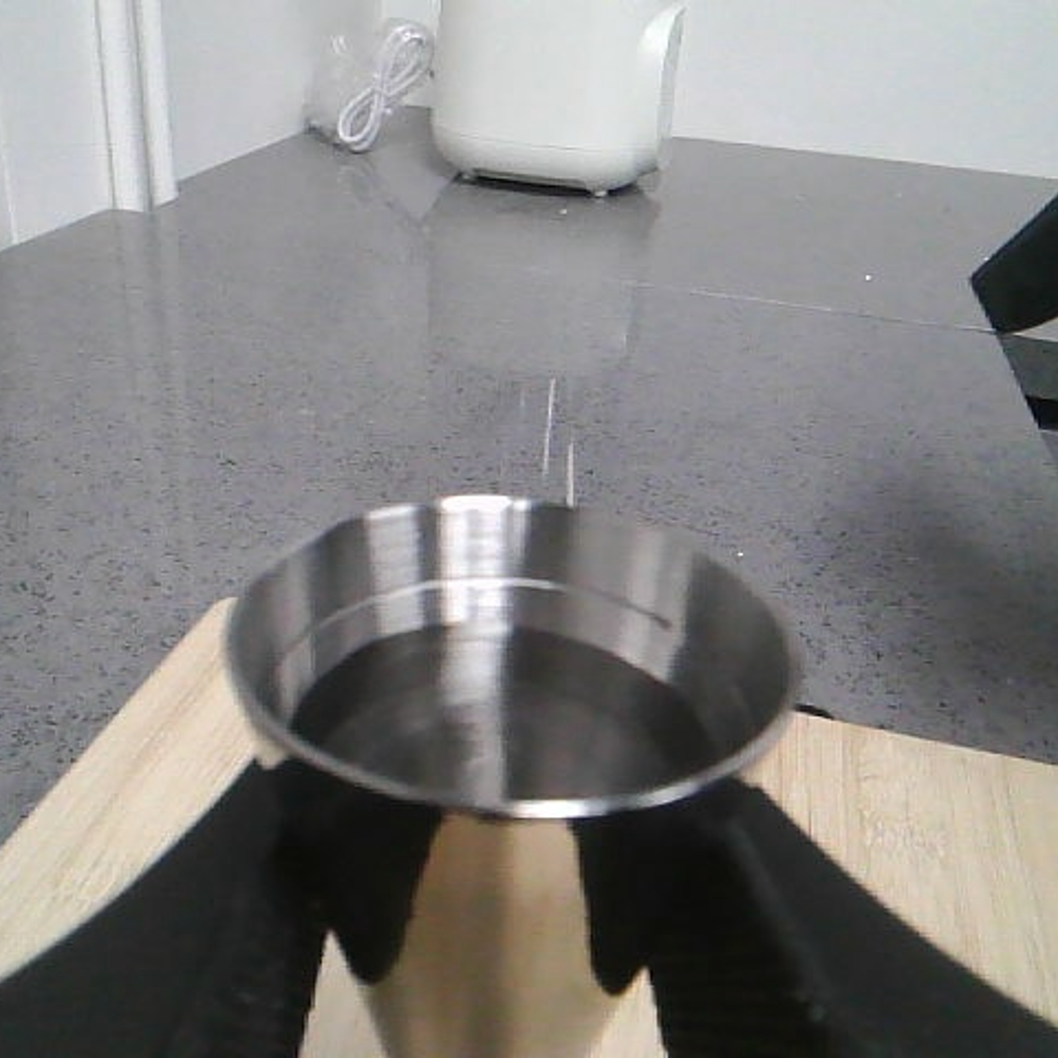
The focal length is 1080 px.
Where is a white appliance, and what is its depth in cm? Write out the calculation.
Position in the image: (552, 87)
Edge pixels: (438, 88), (671, 98)
Apparent span = √((671 - 438)² + (98 - 88)²) = 233 px
True span ≈ 20.5 cm
Depth = focal length × true span / apparent span = 1080 × 20.5 / 233 = 95.0 cm
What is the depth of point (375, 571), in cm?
10.8
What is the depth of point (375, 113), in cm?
108.5
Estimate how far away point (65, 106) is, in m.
0.749
